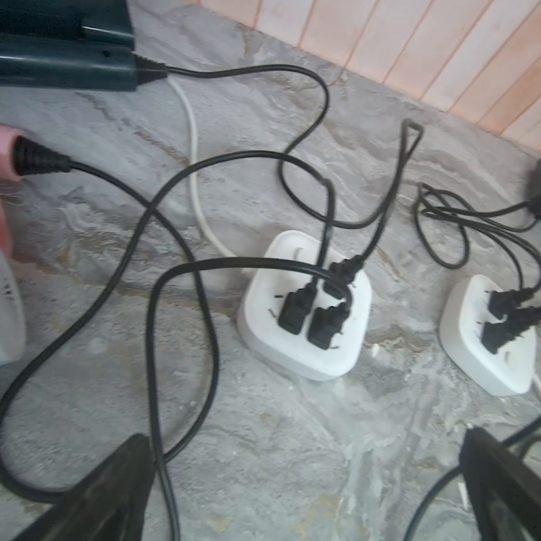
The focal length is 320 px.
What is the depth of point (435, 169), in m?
0.44
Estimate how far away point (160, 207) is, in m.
0.25
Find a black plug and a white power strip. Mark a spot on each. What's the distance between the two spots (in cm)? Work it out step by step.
Black plug: pixel (298, 300), depth: about 21.2 cm
White power strip: pixel (317, 363), depth: about 22.5 cm
Difference across the image: about 4.5 cm
Depth difference = 22.5 - 21.2 = 1.3 cm
Total distance = sqrt(difference across the image^2 + depth difference^2) = sqrt(4.5^2 + 1.3^2) = 4.7 cm
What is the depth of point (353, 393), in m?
0.26
